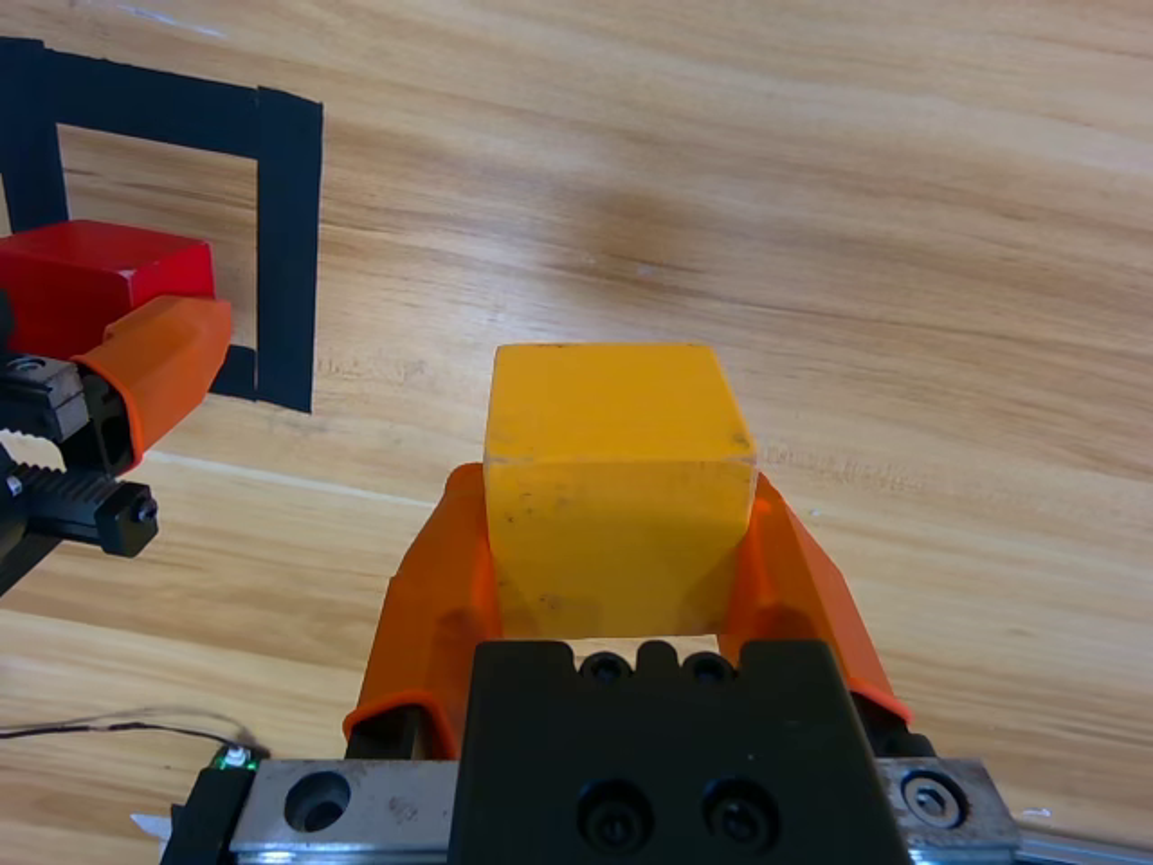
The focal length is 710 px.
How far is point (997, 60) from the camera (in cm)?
19.5
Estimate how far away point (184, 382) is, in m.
0.185
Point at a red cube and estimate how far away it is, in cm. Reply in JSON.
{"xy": [74, 278], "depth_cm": 17.9}
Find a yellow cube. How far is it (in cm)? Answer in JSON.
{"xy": [618, 446], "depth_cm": 11.0}
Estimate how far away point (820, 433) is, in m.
0.247
